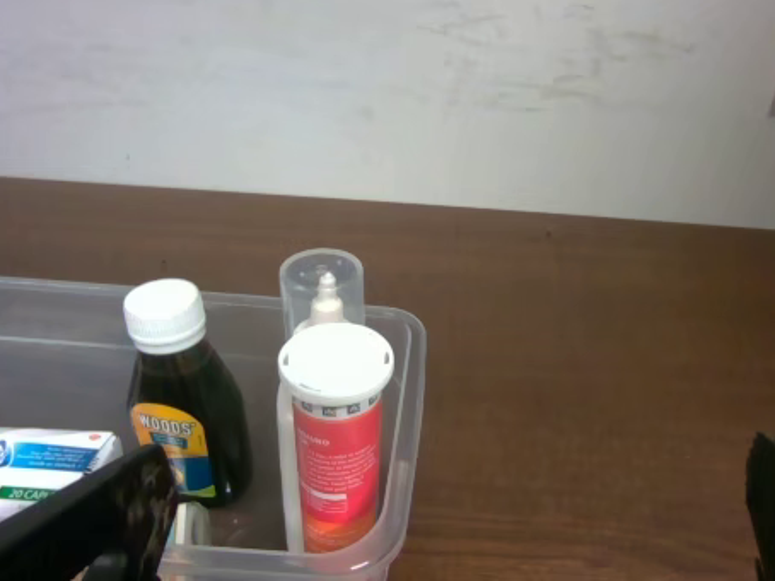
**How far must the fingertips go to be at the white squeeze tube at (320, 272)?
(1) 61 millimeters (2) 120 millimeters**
2

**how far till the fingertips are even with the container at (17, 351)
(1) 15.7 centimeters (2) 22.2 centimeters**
1

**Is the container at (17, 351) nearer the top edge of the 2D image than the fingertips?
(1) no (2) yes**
2

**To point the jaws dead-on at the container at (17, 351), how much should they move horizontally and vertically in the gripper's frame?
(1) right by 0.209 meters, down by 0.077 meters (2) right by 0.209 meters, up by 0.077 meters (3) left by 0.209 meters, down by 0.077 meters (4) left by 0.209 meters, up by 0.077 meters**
3

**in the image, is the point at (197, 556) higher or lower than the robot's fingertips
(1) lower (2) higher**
1

